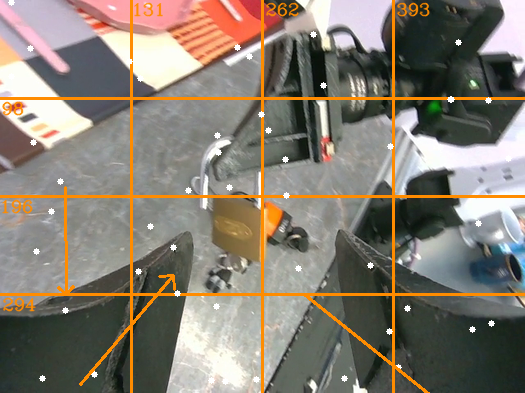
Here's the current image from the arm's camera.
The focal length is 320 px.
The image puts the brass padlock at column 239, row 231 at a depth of 11.6 in.
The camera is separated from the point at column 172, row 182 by 14.6 in.
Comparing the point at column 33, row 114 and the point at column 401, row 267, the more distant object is the point at column 33, row 114.
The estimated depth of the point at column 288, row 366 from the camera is 14.9 in.
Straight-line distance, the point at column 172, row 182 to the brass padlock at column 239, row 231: 4.9 in.
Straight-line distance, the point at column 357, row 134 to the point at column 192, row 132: 14.0 in.
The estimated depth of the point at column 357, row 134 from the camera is 25.0 in.
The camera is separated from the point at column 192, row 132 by 16.2 in.
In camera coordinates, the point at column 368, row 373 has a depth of 3.9 in.
